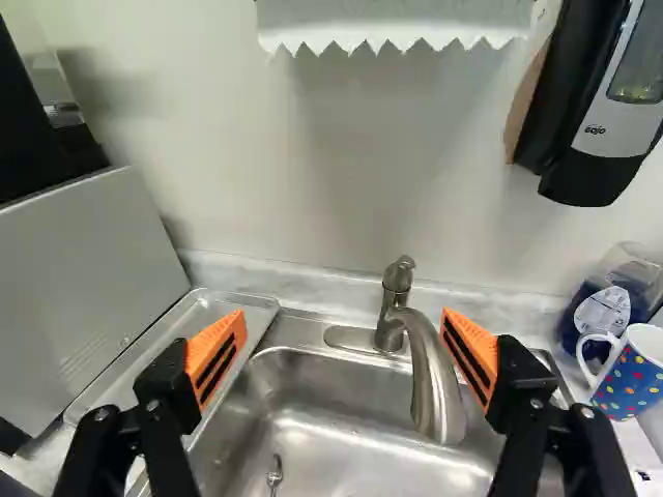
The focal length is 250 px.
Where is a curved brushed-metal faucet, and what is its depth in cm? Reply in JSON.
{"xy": [438, 414], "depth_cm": 22.5}
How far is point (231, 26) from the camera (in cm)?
35.0
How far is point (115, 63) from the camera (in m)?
0.411
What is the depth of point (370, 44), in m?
0.181
